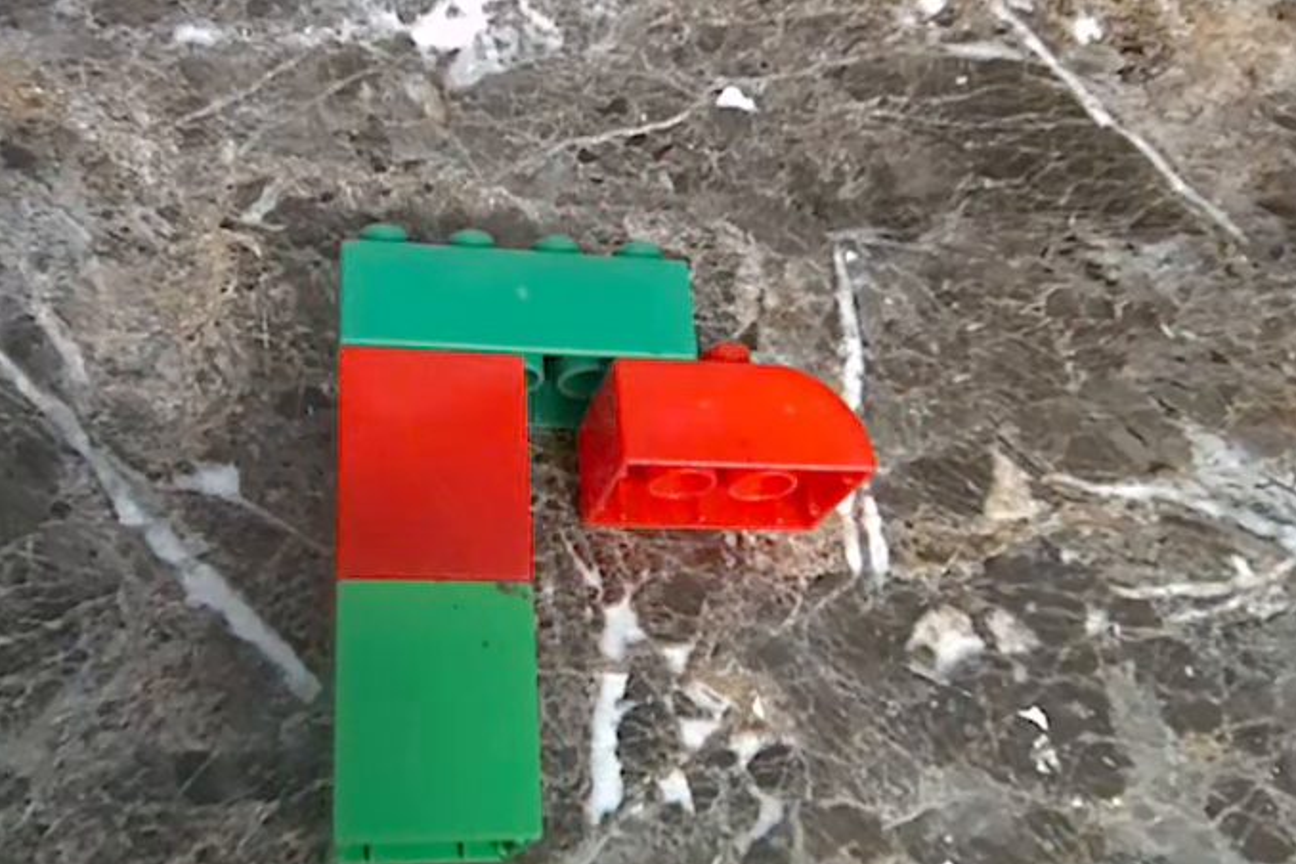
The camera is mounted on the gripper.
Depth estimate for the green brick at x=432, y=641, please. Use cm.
The depth is 20.2 centimeters.
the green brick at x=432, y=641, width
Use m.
Probably around 0.032 meters.
